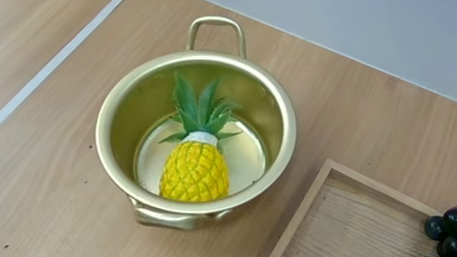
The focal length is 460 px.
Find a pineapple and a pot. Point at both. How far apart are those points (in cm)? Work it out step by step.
Pineapple: pixel (195, 174), depth: about 37.7 cm
Pot: pixel (137, 110), depth: about 42.8 cm
Gap in the image plane: about 8.4 cm
Depth gap = 42.8 - 37.7 = 5.1 cm
Total distance = sqrt(gap in the image plane^2 + depth gap^2) = sqrt(8.4^2 + 5.1^2) = 9.8 cm
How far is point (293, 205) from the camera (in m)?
0.427
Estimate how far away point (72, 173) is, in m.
0.446
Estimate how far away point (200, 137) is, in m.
0.405
